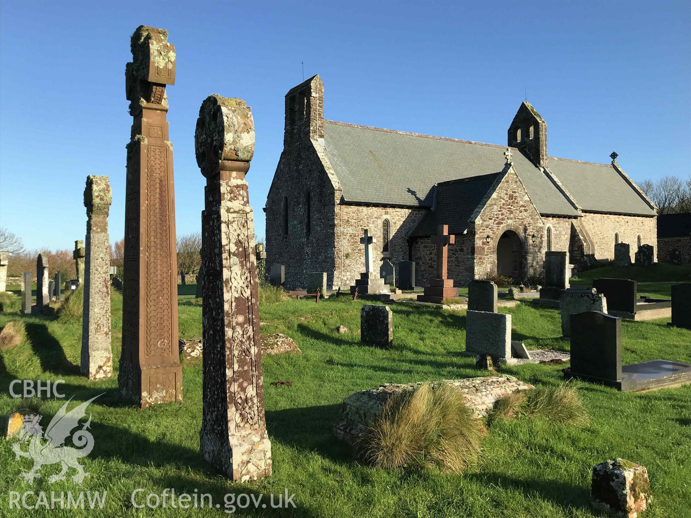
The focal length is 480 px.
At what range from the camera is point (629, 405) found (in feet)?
22.5

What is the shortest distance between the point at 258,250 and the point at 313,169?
538cm

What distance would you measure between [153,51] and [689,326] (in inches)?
596

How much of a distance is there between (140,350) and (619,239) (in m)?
36.8

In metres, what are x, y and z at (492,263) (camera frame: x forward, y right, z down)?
(22.88, 7.03, 0.21)

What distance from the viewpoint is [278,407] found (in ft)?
20.1

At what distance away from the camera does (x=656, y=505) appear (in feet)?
13.1

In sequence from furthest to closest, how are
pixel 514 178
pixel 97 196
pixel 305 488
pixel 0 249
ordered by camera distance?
1. pixel 0 249
2. pixel 514 178
3. pixel 97 196
4. pixel 305 488

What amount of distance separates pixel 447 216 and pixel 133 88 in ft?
66.7

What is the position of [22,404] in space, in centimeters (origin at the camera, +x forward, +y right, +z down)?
(513, -345, 155)

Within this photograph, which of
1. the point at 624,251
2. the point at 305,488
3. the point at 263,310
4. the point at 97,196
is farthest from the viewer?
the point at 624,251

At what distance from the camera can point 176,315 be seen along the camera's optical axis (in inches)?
245

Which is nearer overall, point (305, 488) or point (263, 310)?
point (305, 488)

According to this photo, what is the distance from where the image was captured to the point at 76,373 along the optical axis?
7664 mm

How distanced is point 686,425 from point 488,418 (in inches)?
114

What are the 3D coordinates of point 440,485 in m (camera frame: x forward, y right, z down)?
(4.05, 0.80, 1.91)

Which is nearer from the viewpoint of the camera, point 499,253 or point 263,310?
point 263,310

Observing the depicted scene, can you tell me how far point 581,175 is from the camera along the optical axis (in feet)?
119

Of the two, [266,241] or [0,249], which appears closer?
[266,241]

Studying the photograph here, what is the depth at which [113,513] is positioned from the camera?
11.0 ft

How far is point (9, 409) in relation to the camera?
5480 millimetres

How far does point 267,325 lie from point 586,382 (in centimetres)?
676

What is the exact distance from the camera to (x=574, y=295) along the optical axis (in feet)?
39.2
